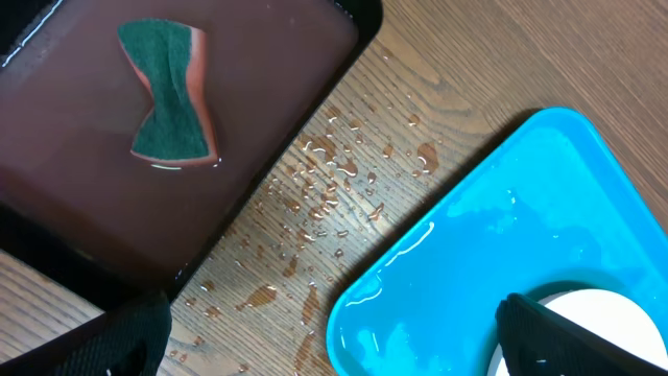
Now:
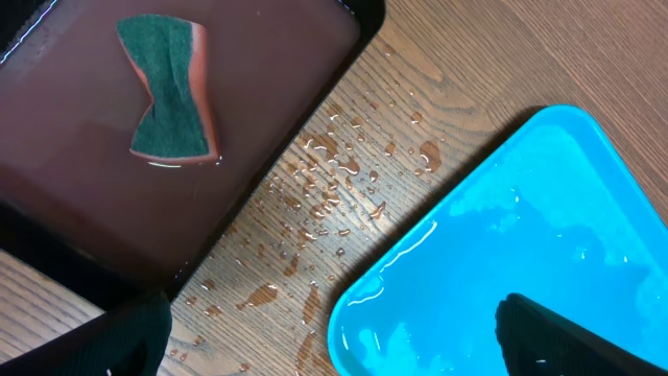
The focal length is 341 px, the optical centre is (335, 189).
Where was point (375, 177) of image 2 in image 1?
[373, 178]
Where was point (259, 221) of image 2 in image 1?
[258, 223]
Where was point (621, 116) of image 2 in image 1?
[616, 118]
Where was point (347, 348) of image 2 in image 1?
[345, 349]
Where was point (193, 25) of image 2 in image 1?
[193, 30]
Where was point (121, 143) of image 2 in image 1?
[121, 146]
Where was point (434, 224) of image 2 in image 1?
[432, 225]
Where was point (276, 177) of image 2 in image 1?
[275, 178]
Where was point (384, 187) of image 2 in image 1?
[382, 189]
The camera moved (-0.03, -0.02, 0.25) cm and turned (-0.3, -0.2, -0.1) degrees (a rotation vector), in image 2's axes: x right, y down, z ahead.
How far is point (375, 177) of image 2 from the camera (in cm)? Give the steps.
In image 1: (373, 178)
Lens distortion: small
Without the rotation = (373, 178) rotated by (0.3, 0.2, 0.1) degrees = (374, 176)
Disparity in x = 374 - 375 = -1 px, too small to triangulate
Estimated depth ≈ 27.3 cm
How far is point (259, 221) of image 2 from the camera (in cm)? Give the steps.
In image 1: (258, 223)
Lens distortion: small
Without the rotation = (258, 223) rotated by (0.3, 0.2, 0.1) degrees = (259, 221)
Disparity in x = 259 - 259 = 0 px, too small to triangulate
Estimated depth ≈ 25.6 cm
